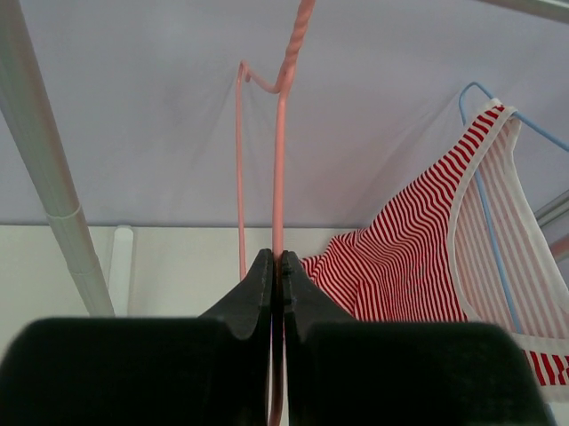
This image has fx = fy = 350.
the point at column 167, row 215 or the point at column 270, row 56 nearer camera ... The point at column 270, row 56.
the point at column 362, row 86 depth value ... 0.426 m.
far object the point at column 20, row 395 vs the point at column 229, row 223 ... The point at column 229, row 223.
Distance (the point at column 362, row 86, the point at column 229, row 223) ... 0.337 m.
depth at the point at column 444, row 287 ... 0.424 m.
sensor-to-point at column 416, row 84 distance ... 0.435 m.
